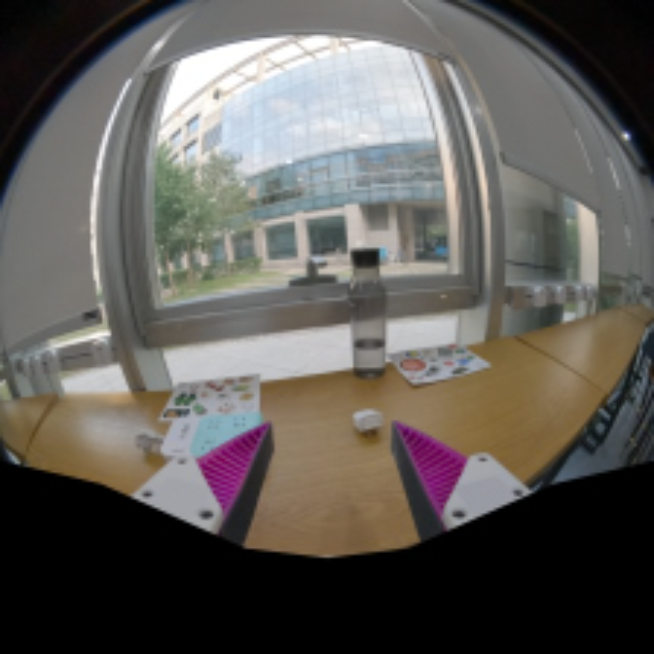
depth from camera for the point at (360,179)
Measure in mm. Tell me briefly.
Looking through the camera, the point at (360,179) is about 560 mm away.
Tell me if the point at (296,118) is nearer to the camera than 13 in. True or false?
false
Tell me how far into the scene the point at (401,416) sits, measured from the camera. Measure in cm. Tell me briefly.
In this image, the depth of the point at (401,416) is roughly 38.6 cm.
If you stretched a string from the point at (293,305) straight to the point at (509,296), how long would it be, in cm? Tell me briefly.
Between the point at (293,305) and the point at (509,296), the distance is 66.2 cm.
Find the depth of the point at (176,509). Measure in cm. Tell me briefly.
The range from the camera to the point at (176,509) is 5.7 cm.
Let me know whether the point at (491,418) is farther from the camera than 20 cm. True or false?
true
